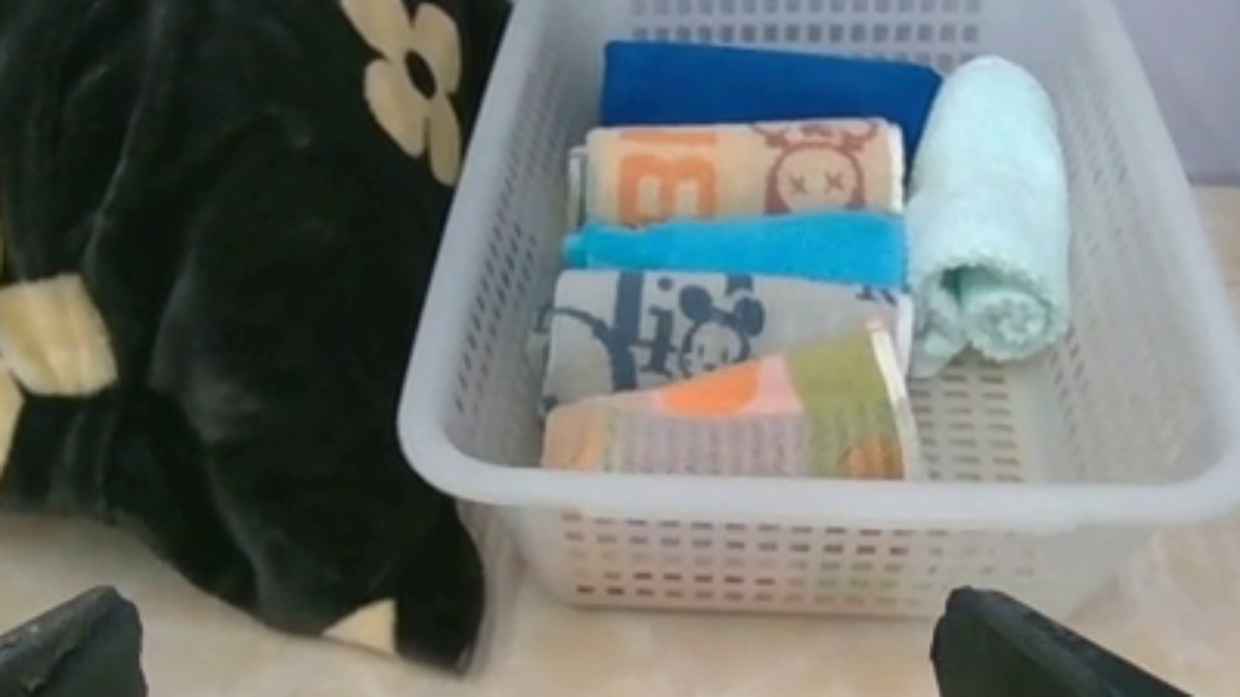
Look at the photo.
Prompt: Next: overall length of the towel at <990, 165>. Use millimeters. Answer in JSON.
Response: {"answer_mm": 129}

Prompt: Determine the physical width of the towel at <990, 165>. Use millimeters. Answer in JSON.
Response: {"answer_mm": 64}

